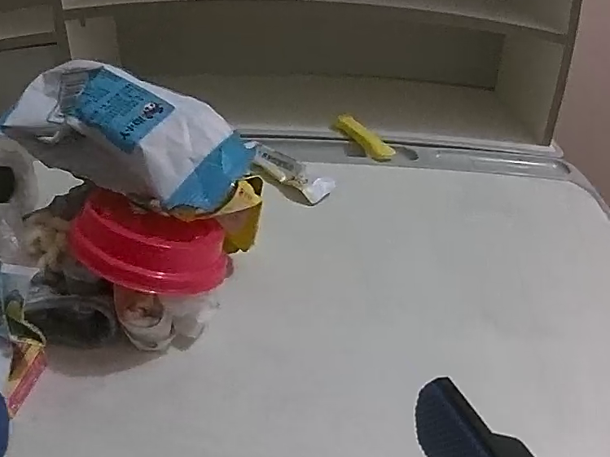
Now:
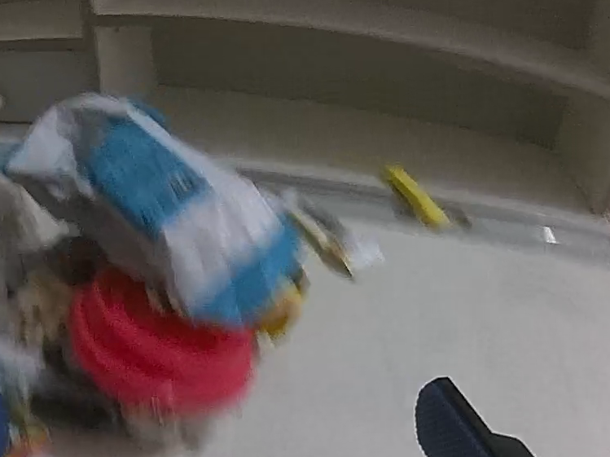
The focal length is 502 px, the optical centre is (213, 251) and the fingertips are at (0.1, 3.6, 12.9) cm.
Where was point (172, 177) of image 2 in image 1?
[143, 105]
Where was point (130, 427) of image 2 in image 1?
[127, 330]
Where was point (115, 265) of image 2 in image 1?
[102, 187]
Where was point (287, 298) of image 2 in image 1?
[246, 191]
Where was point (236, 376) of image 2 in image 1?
[214, 268]
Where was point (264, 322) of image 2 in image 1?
[232, 224]
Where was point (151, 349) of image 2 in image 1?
[138, 246]
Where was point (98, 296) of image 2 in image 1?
[91, 210]
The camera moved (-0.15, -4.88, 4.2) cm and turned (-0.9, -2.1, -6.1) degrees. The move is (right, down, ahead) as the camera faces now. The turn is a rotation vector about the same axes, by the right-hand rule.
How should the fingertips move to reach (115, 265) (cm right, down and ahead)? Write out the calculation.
In image 1: (102, 187)
Lens distortion: small
Corrected for the turn = (102, 187) rotated by (0.9, 2.1, 6.1) degrees = (129, 169)
Shift in y = 169 - 265 = -96 px
Pixels from centre = 169 - 251 = -82 px
Depth = (focal length · move down - pixels from centre · move ahead) / shift = (502 · (-4.88) - (-82) · 4.2) / (-96) = (-2449.76 - (-344.4)) / (-96) = -2105.36 / (-96) = 21.9 cm
Right of the camera = (x - centre x) · depth / focal length = (115 - 213) · 21.9 / 502 = -4.3 cm
Down from the camera = (y - centre y) · depth / focal length = (265 - 251) · 21.9 / 502 = 0.6 cm
Offset = (right, down, depth) - fingertips = (-4.3, 0.6, 21.9) - (0.1, 3.6, 12.9) = (-4.4, -3.0, 9.0) cm
Between the fingers? no
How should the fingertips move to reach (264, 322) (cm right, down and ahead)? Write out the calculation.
In image 1: (232, 224)
Lens distortion: small
Corrected for the turn = (232, 224) rotated by (0.9, 2.1, 6.1) degrees = (254, 219)
Shift in y = 219 - 322 = -103 px
Pixels from centre = 219 - 251 = -32 px
Depth = (focal length · move down - pixels from centre · move ahead) / shift = (502 · (-4.88) - (-32) · 4.2) / (-103) = (-2449.76 - (-134.4)) / (-103) = -2315.36 / (-103) = 22.5 cm
Right of the camera = (x - centre x) · depth / focal length = (264 - 213) · 22.5 / 502 = 2.3 cm
Down from the camera = (y - centre y) · depth / focal length = (322 - 251) · 22.5 / 502 = 3.2 cm
Offset = (right, down, depth) - fingertips = (2.3, 3.2, 22.5) - (0.1, 3.6, 12.9) = (2.2, -0.4, 9.6) cm
Between the fingers? no
